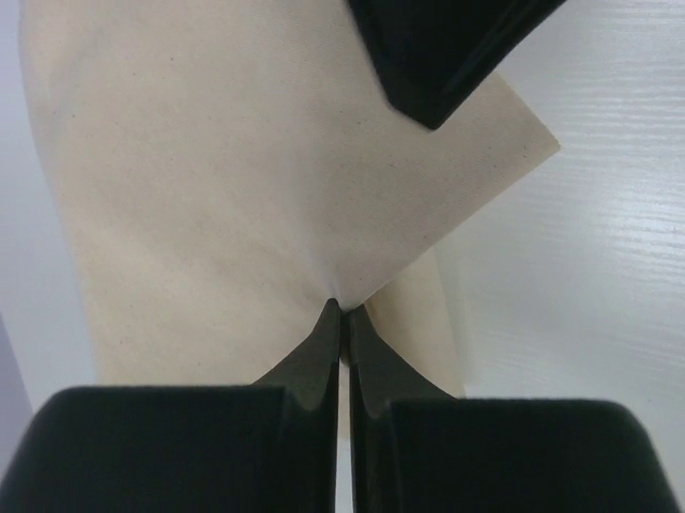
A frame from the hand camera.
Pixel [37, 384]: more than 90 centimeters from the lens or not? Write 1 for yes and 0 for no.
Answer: 0
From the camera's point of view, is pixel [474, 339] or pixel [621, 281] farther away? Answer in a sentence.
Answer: I think pixel [474, 339].
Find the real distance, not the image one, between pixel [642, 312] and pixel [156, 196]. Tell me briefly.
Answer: Approximately 23 centimeters.
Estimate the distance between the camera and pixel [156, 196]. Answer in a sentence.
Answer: Pixel [156, 196] sits about 20 centimeters away.
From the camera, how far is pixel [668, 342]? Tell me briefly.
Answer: About 19 centimeters.
